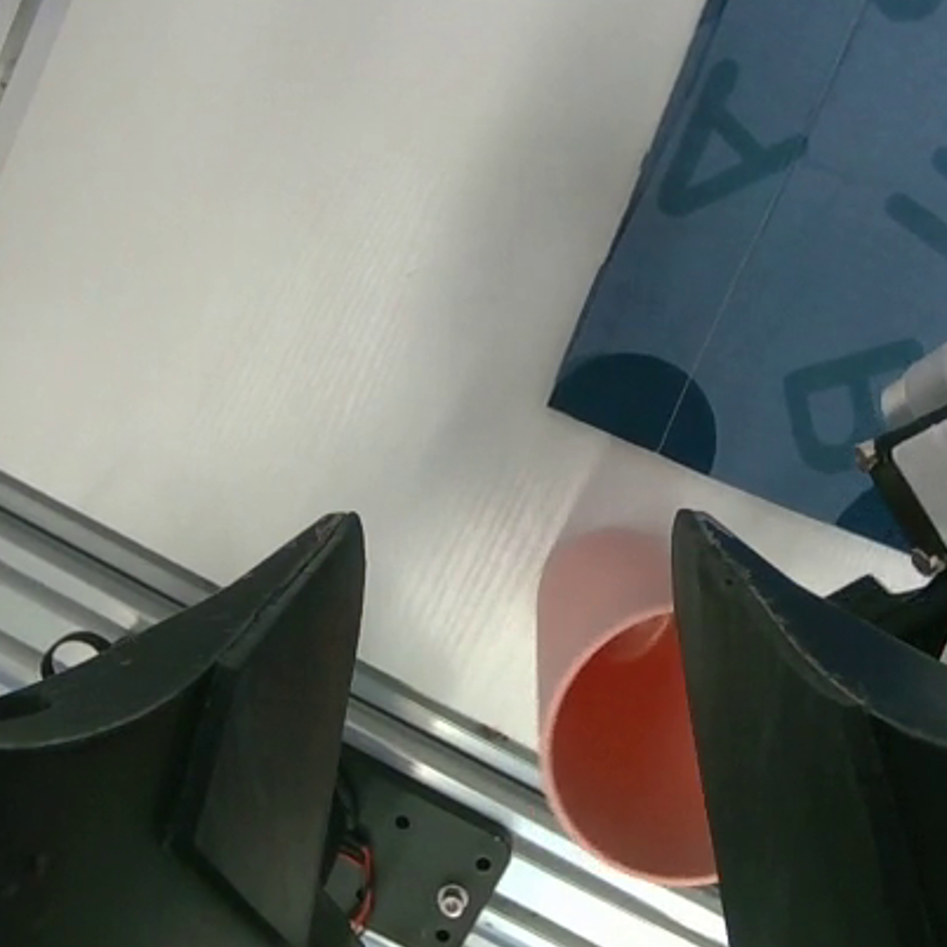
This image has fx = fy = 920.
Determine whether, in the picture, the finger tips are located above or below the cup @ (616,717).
Above.
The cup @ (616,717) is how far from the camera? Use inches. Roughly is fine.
13 in.
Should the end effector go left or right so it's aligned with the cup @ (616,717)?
Right.
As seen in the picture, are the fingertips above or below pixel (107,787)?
Above.
